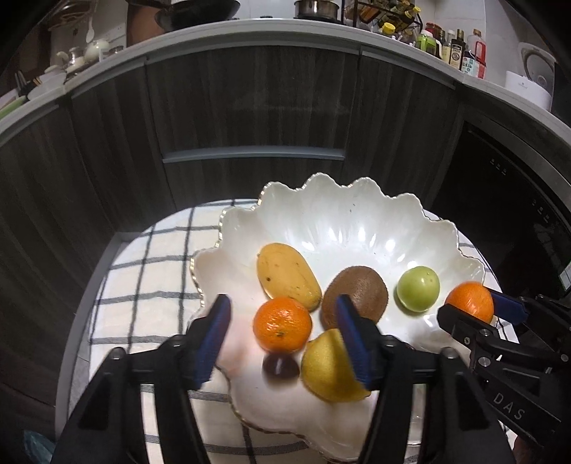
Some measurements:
Input: which one closer to camera, the point at [440, 236] or the point at [154, 128]?
Output: the point at [440, 236]
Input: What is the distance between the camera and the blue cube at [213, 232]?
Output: There isn't a blue cube in this view.
Input: Locate a green fruit and estimate the distance from the camera (centimeters).
Output: [418, 288], 18.1 centimeters
Input: i need the depth for the point at [433, 126]
Output: 52.7 centimeters
Input: Give a pixel on the white scalloped bowl, and its distance along the optical axis in centimeters.
Output: [339, 221], 27.2 centimeters
Input: Give the pixel coordinates of a small mandarin.
Output: [283, 324]
